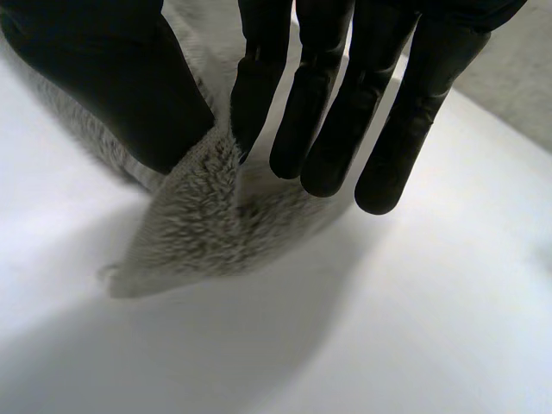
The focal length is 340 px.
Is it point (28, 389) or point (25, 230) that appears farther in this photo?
point (25, 230)

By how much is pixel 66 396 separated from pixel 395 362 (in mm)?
113

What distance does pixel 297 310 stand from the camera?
13.3cm

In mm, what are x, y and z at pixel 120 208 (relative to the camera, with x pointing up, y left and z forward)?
(-2, 60, 134)

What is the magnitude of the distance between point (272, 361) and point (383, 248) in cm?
9.1

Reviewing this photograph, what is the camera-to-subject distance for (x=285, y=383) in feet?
0.368

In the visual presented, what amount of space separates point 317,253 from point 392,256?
4.7 centimetres

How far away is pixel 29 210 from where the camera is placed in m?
0.119

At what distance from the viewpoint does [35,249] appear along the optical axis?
111 mm

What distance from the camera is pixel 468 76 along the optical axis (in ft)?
1.824

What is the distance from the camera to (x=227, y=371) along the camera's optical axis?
108 millimetres

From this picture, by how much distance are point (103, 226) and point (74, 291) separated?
28mm

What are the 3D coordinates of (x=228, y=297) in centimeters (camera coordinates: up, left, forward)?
(-3.4, 1.7, 12.5)

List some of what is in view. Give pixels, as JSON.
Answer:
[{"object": "towel", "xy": [197, 223]}]

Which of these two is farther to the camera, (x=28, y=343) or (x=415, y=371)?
(x=415, y=371)

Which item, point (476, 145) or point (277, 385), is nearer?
point (277, 385)

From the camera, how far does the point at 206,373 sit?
0.343 feet

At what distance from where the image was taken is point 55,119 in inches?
5.89
